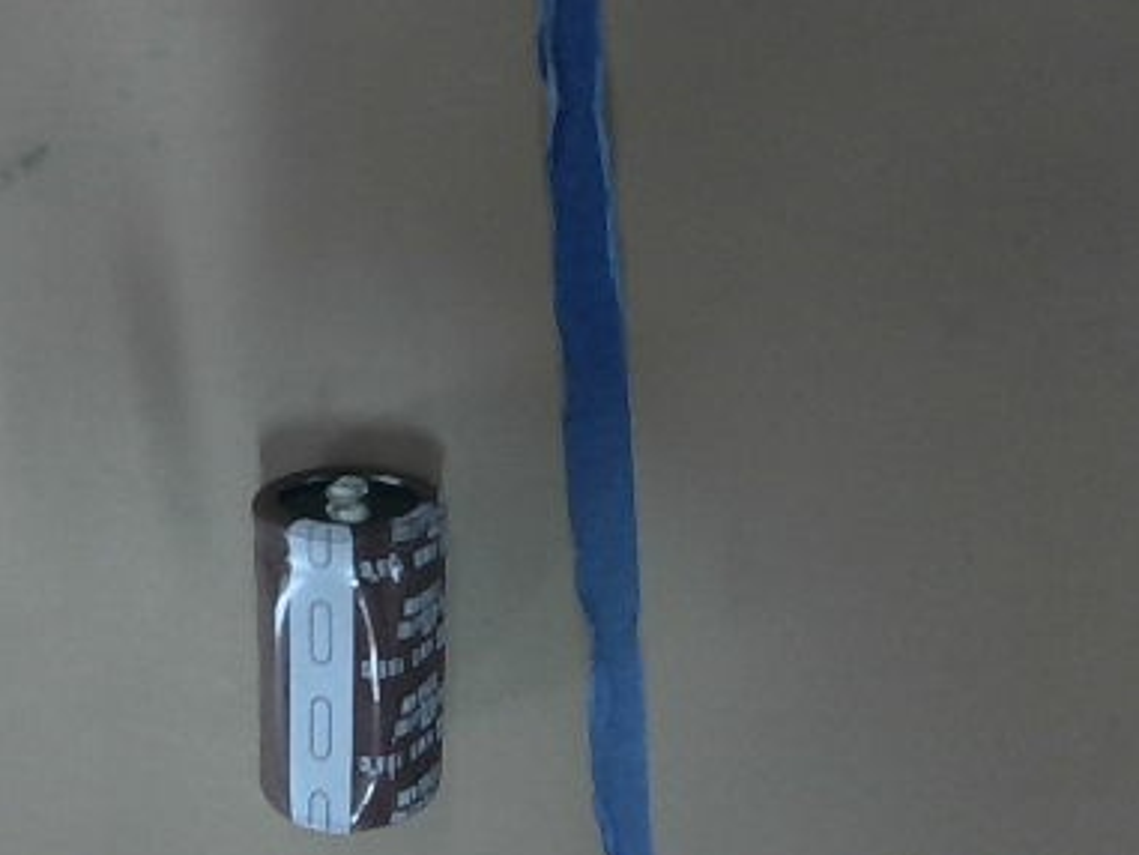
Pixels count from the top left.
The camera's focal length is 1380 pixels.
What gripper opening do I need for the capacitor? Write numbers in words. Three centimetres
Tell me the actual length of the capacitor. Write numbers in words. Six centimetres
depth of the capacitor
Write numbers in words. Twenty-one centimetres
